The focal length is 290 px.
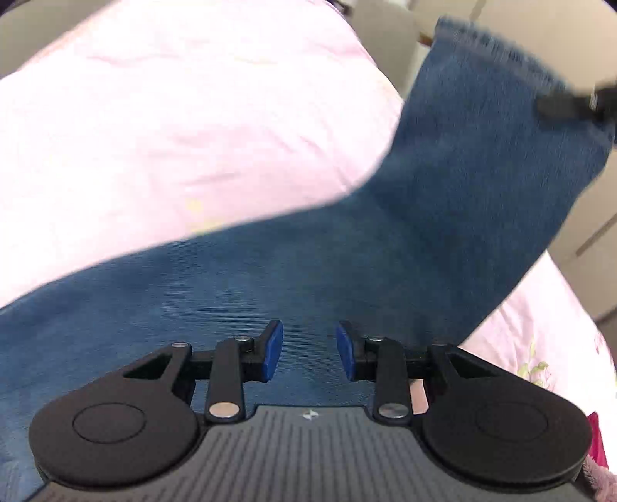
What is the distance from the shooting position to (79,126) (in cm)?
32.5

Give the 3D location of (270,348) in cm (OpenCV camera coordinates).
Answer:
(-1.4, 3.5, 10.6)

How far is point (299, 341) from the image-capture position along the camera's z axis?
0.229m

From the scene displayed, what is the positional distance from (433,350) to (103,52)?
0.835 metres

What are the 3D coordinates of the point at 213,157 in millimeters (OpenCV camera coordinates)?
(-125, -136, 357)

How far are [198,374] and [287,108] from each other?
492 millimetres

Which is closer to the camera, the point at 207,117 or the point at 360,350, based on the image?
the point at 360,350

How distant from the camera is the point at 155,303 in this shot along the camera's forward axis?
0.229 meters

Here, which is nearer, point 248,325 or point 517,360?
point 248,325

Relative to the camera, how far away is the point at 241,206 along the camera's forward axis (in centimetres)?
32.5

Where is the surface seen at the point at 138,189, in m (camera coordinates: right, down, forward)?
(-0.204, -0.084, 0.299)

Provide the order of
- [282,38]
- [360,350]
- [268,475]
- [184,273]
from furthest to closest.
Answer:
[282,38], [184,273], [360,350], [268,475]

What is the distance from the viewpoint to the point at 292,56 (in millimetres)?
610

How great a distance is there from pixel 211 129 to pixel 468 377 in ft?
1.428

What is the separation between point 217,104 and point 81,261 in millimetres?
342

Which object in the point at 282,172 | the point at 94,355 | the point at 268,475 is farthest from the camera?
the point at 282,172

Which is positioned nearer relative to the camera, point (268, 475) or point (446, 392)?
point (268, 475)

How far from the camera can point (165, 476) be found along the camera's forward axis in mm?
38

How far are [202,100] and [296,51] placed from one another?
37.8 centimetres

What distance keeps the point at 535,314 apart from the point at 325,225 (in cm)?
36.9

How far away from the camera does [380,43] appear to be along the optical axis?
2.992ft

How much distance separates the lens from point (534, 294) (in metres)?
0.367

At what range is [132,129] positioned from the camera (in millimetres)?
348
